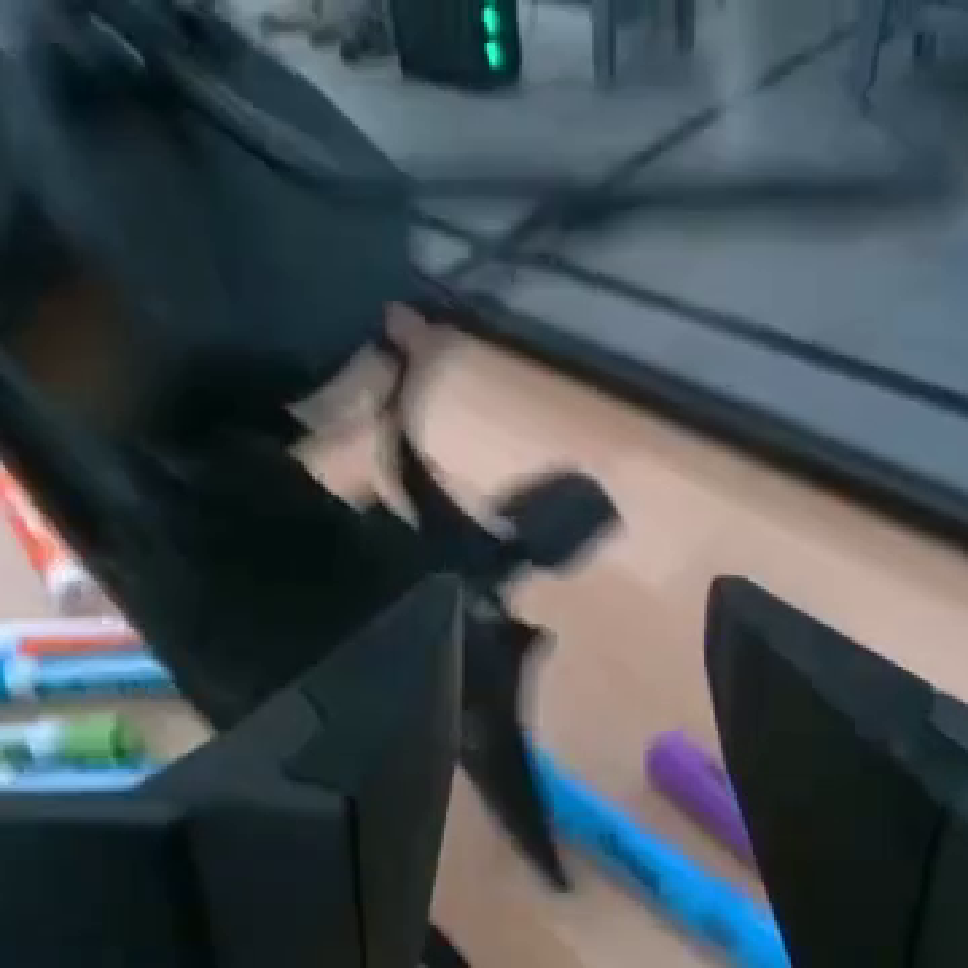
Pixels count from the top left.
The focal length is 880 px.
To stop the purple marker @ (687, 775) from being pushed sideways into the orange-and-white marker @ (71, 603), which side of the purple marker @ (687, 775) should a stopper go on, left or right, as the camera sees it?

Left

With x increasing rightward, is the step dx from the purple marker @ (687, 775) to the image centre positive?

No

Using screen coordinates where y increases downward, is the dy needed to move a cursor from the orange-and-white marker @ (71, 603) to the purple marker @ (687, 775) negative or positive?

Positive

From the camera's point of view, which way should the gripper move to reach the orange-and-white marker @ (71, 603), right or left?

Left

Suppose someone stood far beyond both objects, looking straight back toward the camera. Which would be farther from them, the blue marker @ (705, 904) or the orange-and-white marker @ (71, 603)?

The blue marker

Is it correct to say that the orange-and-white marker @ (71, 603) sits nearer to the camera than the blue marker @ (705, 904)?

No

